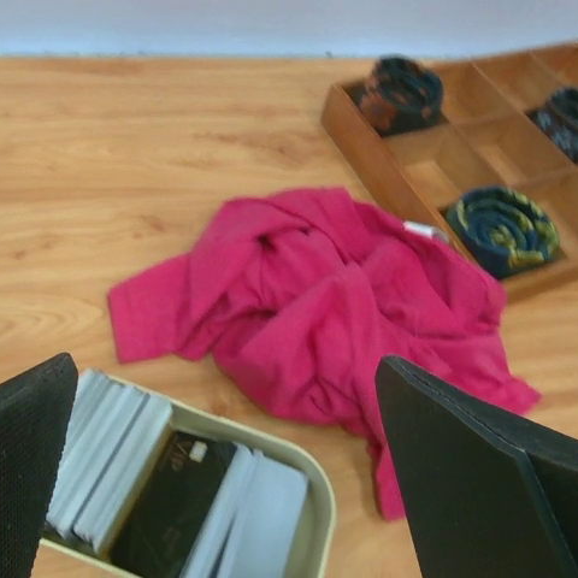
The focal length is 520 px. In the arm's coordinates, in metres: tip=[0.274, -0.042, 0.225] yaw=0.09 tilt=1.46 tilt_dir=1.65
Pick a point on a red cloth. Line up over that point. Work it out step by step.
Red cloth: at (308, 289)
Where the gripper would land: (198, 502)
Error right in the image ≈ 0.067 m
Error up in the image ≈ 0.132 m
Image right, in the arm's axes = (cos(yaw), sin(yaw)) = (cos(0.09), sin(0.09)) = (0.996, 0.090)
Image up, in the arm's axes = (-sin(yaw), cos(yaw)) = (-0.090, 0.996)
Move = error right · image right + error up · image up = 0.067 · (0.996, 0.090) + 0.132 · (-0.090, 0.996) = (0.055, 0.138) m
New position = tip + move = (0.274, -0.042) + (0.055, 0.138) = (0.329, 0.096) m
Distance to move = √(0.055² + 0.138²) = 0.149 m
Lined up before the move (within 0.02 m)? 0.149 ≥ 0.02, so no
